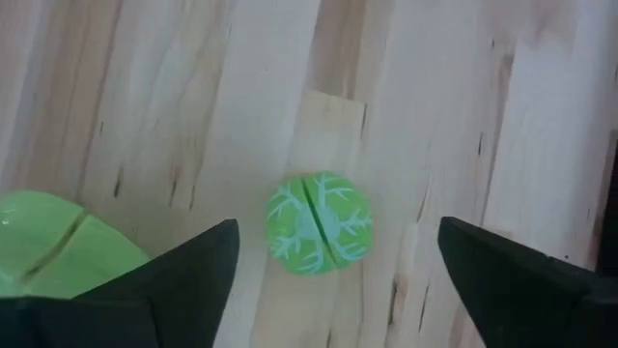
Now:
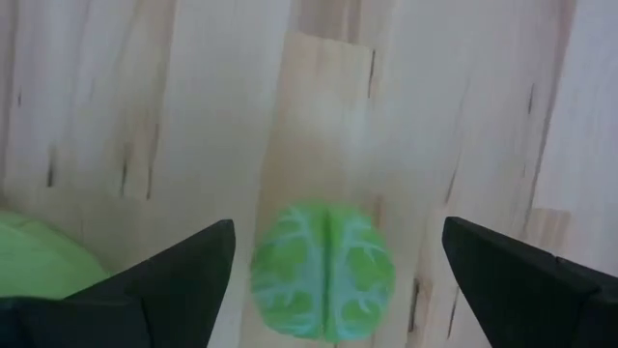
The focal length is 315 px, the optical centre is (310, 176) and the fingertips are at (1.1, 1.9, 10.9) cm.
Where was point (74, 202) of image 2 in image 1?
[133, 209]
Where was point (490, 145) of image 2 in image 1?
[450, 178]
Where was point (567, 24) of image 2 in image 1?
[504, 91]
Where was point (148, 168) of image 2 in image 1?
[192, 186]
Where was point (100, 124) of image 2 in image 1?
[159, 150]
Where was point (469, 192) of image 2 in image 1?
[435, 213]
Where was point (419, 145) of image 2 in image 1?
[397, 176]
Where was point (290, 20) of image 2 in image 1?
[306, 80]
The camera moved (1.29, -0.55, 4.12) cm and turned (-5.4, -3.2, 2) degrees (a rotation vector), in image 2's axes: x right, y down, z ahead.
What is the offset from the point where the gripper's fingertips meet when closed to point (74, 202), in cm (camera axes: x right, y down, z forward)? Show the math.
In image 1: (133, 209)
Lens distortion: small
Corrected for the turn = (133, 209) rotated by (5.4, 3.2, -2) degrees = (157, 184)
Parallax in x = 157 - 74 = 83 px
Pixels from centre = 157 - 310 = -153 px
Depth = (focal length * move right - pixels from centre * move ahead) / parallax = (315 * 1.29 - (-153) * 4.12) / 83 = (406.35 - (-630.36)) / 83 = 1036.71 / 83 = 12.5 cm
Right of the camera ≈ -9.5 cm
Down from the camera ≈ 1.1 cm
Offset = (right, down, depth) - fingertips = (-9.5, 1.1, 12.5) - (1.1, 1.9, 10.9) = (-10.6, -0.8, 1.6) cm
Would closing now pinch that exact spot? no
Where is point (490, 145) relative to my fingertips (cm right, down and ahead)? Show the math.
In image 1: (450, 178)
Lens distortion: small
Corrected for the turn = (450, 178) rotated by (5.4, 3.2, -2) degrees = (472, 143)
Parallax in x = 472 - 490 = -18 px
Pixels from centre = 472 - 310 = 162 px
Depth = (focal length * move right - pixels from centre * move ahead) / parallax = (315 * 1.29 - 162 * 4.12) / (-18) = (406.35 - 667.44) / (-18) = -261.09 / (-18) = 14.5 cm
Right of the camera = (x - centre x) * depth / focal length = (490 - 310) * 14.5 / 315 = 8.3 cm
Down from the camera = (y - centre y) * depth / focal length = (145 - 176) * 14.5 / 315 = -1.4 cm
Offset = (right, down, depth) - fingertips = (8.3, -1.4, 14.5) - (1.1, 1.9, 10.9) = (7.2, -3.3, 3.6) cm
Would closing now pinch that exact spot? no
